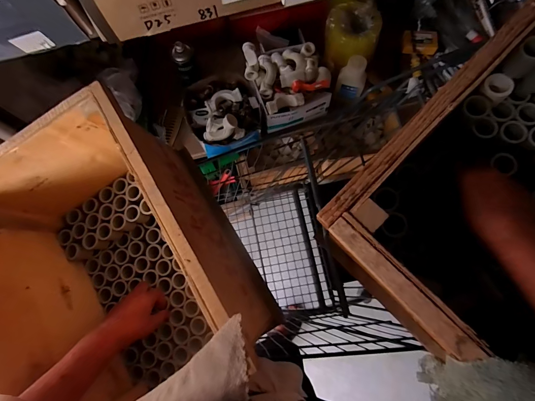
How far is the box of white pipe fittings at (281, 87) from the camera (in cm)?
81.8
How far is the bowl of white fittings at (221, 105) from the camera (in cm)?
78.1
